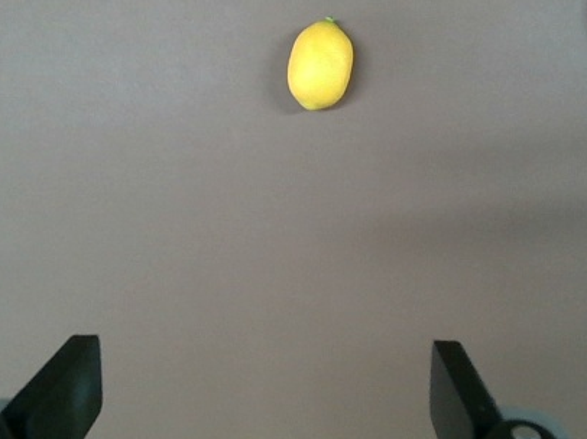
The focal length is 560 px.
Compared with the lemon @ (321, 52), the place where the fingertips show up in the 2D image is lower.
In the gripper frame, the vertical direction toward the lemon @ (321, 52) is up.
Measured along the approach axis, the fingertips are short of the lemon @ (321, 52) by 371 mm.
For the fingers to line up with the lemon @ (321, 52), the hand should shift 28 mm to the right.
